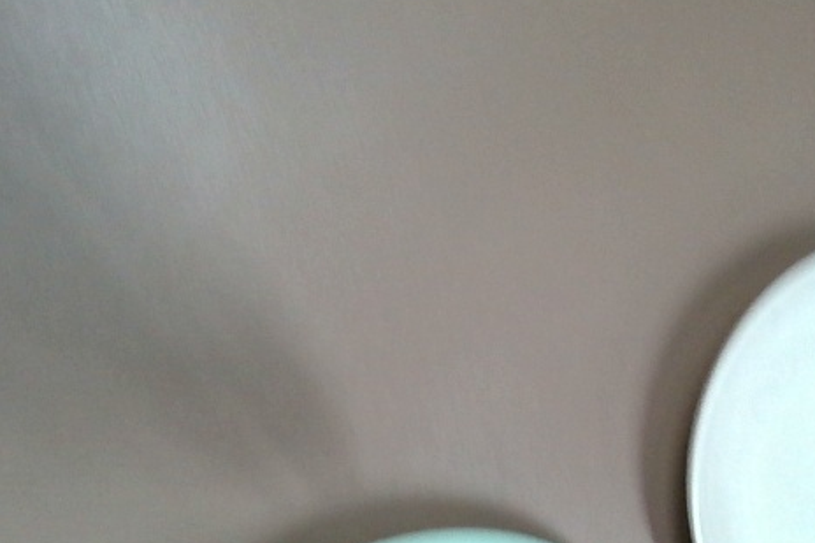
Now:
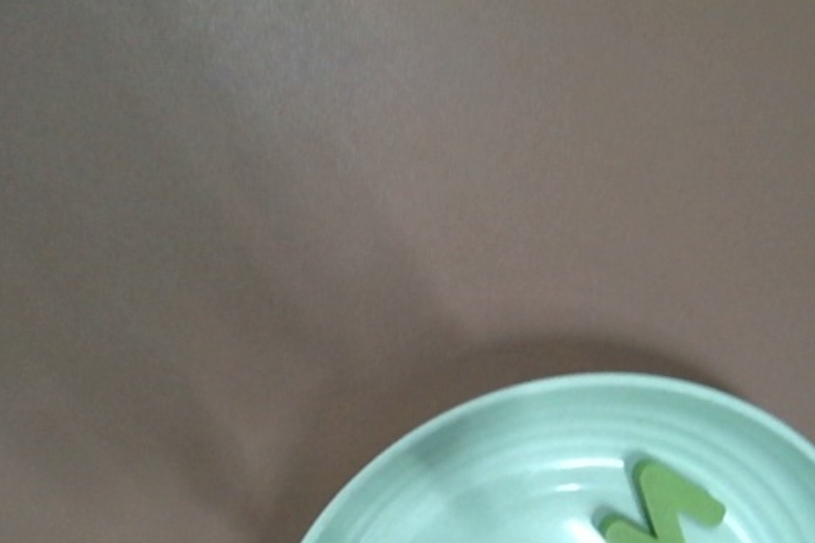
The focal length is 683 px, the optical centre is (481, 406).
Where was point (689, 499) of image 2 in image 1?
out of view
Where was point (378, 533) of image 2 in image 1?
out of view
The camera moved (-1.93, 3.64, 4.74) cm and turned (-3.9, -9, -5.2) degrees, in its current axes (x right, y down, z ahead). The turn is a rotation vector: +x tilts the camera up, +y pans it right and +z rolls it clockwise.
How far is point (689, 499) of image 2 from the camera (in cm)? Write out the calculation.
Match in image 1: out of view, so can't triangulate
Depth by eye ≈ 20.9 cm
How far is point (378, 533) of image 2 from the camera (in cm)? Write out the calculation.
Match in image 1: out of view, so can't triangulate
Depth by eye ≈ 20.1 cm
